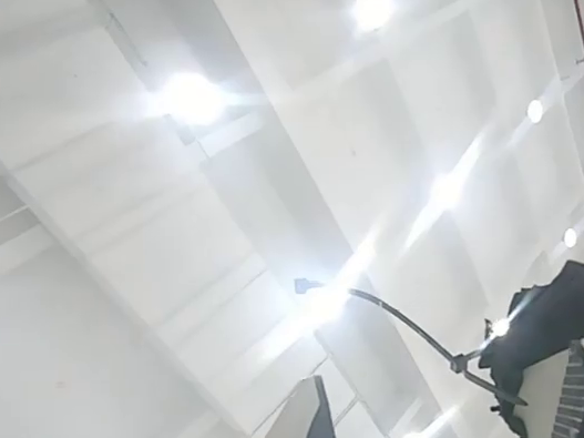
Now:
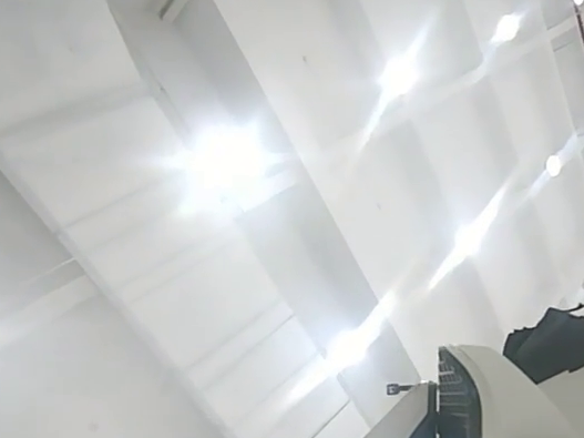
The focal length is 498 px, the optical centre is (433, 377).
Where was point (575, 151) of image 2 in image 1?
[558, 95]
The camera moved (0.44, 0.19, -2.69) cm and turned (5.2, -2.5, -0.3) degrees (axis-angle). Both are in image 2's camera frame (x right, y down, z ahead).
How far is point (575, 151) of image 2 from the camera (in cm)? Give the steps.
In image 1: (558, 95)
Lens distortion: small
Corrected for the turn = (558, 95) rotated by (-5.2, 2.5, 0.3) degrees = (576, 150)
Disparity in x = 576 − 575 = 1 px, too small to triangulate
Depth ≈ 641.0 cm
